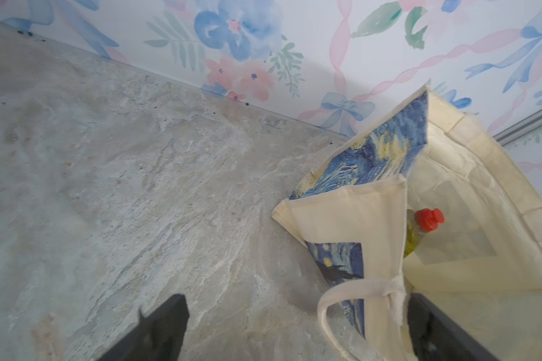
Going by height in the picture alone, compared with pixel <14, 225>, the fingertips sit lower.
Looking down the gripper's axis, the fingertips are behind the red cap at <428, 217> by 20.2 cm.
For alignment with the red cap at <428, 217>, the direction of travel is right.
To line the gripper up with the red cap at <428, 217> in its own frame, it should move 18.4 cm right and 11.4 cm down.
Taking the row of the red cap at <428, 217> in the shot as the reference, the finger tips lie below it.
